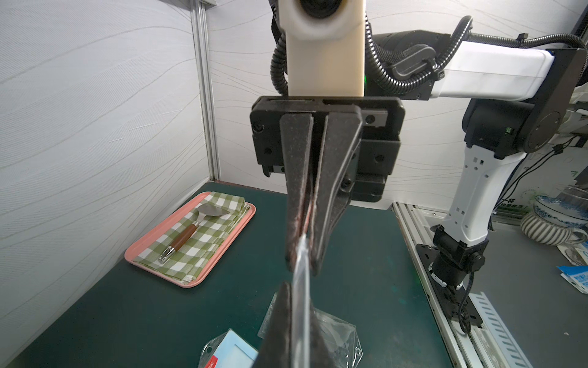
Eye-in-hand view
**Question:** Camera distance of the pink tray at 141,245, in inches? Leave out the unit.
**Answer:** 21

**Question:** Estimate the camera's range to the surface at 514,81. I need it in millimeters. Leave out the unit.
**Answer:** 259

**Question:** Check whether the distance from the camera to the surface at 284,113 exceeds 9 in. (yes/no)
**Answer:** No.

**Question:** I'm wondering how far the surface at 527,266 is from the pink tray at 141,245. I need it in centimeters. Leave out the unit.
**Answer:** 103

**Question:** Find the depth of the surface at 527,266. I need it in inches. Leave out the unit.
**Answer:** 22

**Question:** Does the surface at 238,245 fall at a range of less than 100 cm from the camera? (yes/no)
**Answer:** Yes.

